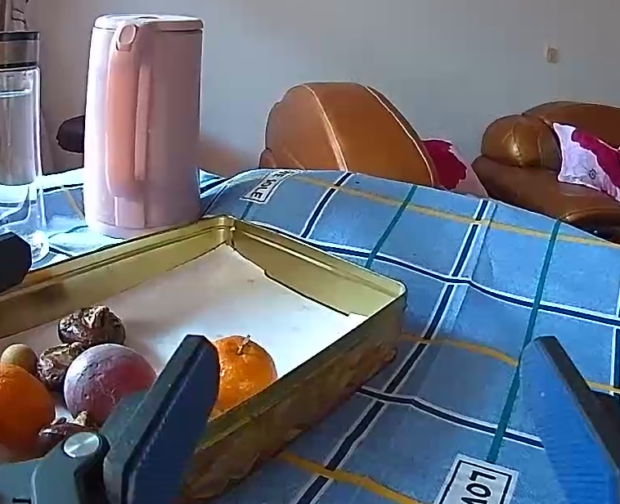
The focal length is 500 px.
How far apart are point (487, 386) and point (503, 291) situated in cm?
12.0

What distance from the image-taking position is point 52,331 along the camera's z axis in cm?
32.7

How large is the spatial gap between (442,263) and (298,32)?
224.0cm

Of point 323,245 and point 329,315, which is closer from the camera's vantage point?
point 329,315

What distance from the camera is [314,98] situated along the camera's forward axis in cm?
153.0

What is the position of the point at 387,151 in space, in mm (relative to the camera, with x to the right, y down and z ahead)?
(212, -276, 1356)

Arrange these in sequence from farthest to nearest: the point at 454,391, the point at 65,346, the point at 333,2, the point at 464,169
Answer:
the point at 333,2
the point at 464,169
the point at 454,391
the point at 65,346

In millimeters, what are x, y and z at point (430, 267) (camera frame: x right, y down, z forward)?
(108, 14, 445)

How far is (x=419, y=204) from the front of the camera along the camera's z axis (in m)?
0.50

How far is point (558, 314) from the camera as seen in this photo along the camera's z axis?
1.255 feet

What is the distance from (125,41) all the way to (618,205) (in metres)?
2.24

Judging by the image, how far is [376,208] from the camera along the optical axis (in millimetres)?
504

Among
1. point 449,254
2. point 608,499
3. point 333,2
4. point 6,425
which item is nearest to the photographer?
point 608,499

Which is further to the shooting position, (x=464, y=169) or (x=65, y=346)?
(x=464, y=169)

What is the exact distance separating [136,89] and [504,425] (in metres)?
0.39

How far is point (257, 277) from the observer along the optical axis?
17.05 inches

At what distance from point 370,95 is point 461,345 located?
130.5cm

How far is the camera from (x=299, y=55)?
7.966 ft

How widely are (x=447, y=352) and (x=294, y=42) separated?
234.5 cm

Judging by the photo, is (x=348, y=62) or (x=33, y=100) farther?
(x=348, y=62)

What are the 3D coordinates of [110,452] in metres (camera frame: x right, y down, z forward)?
(-0.036, 0.035, 0.079)

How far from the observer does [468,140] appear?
2.70 metres

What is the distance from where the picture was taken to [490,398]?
307 millimetres
